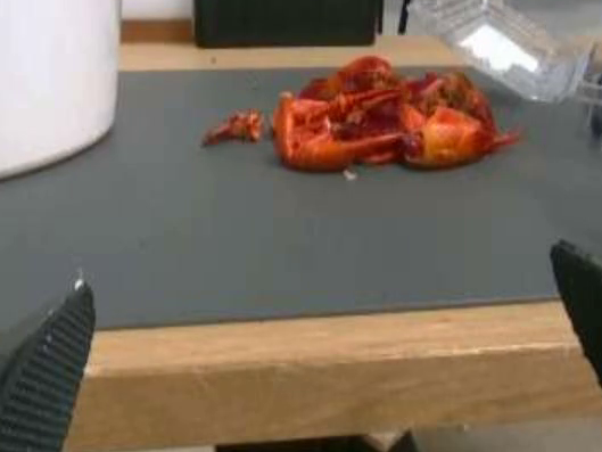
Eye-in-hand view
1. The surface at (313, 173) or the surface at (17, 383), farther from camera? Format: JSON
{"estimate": "surface at (313, 173)"}
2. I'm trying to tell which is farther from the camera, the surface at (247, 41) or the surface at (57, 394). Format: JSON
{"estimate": "surface at (247, 41)"}
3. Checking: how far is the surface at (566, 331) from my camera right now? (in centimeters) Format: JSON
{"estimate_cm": 17.7}
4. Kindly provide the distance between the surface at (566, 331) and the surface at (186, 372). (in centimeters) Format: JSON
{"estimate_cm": 11.8}
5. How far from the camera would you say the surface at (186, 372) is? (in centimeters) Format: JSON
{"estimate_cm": 15.8}
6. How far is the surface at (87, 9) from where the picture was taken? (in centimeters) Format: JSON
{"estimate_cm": 28.5}
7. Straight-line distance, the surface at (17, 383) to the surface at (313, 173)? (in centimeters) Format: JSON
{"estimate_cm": 21.6}
